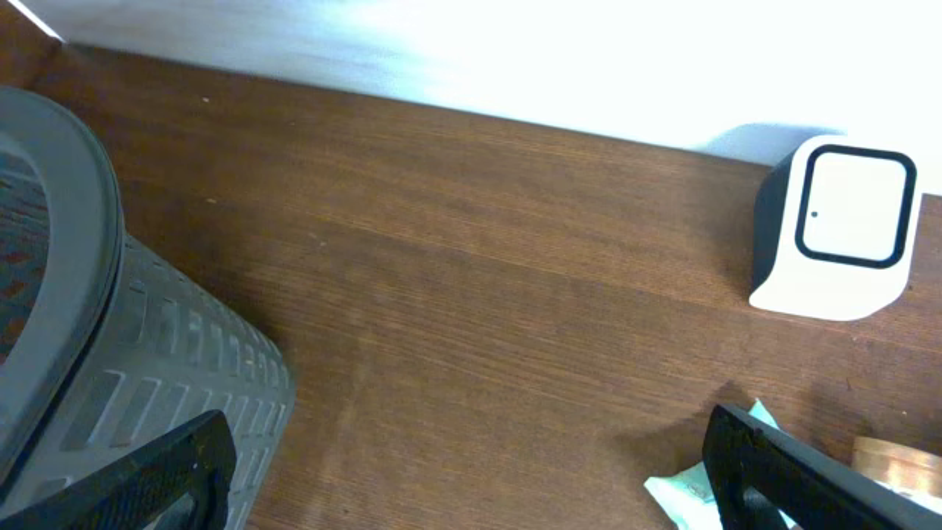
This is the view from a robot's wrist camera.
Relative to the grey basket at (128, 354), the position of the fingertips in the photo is lower.
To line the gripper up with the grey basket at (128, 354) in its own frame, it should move 13.0 cm left and 3.7 cm down.
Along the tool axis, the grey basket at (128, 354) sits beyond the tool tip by 7.6 cm.
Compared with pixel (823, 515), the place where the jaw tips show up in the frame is higher.
